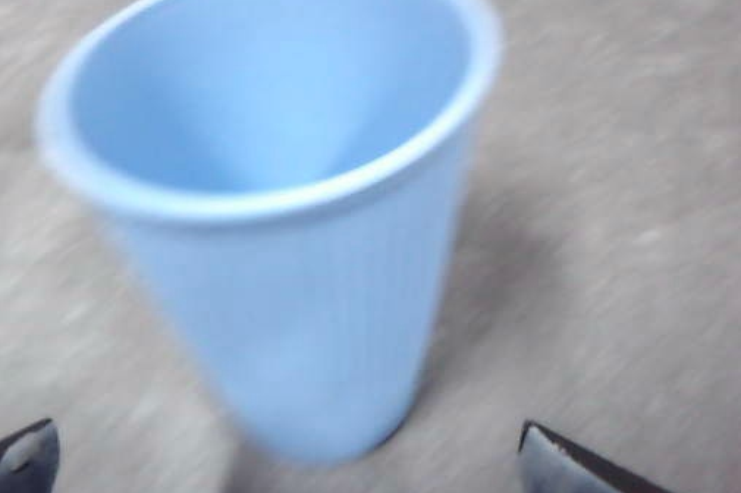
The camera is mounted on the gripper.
tool tip to the cup along axis (centimeters): 6.6
the cup left-right offset (centimeters; use signs: + is right): -0.8
